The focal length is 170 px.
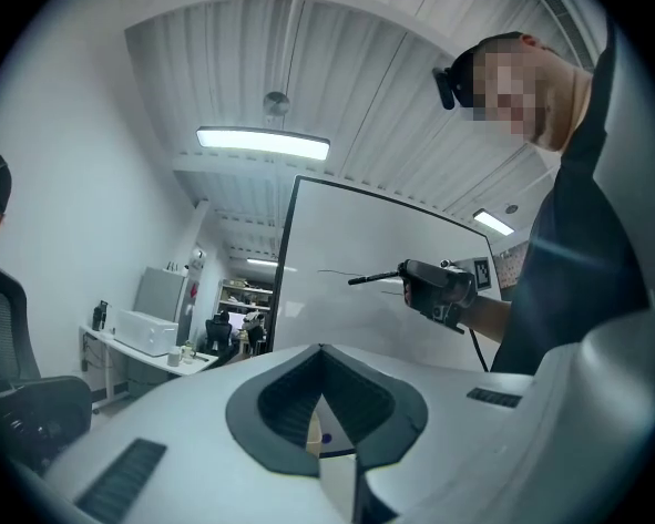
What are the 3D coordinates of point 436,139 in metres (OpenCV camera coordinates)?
(1.156, -1.287, 1.330)

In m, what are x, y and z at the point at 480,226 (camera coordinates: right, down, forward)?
(3.087, -0.681, 2.647)

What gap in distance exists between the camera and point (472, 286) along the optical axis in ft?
0.800

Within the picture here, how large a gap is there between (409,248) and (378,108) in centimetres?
145.0

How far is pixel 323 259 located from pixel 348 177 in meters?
1.870

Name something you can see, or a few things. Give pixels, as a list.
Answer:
- thin dark marker (374, 277)

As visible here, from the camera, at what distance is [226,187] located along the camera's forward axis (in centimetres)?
220.7

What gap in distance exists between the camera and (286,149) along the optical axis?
121.2cm

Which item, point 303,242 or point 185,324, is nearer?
point 303,242

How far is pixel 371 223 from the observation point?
606mm

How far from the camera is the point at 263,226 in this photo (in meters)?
3.123

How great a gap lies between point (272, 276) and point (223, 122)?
2892mm

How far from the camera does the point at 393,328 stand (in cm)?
48.6

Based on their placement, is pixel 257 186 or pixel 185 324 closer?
pixel 185 324

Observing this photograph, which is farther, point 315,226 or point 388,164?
point 388,164

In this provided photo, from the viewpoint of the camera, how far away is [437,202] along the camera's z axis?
222.5cm

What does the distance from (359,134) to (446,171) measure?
120.7 centimetres

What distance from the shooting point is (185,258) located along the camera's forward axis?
200.9cm
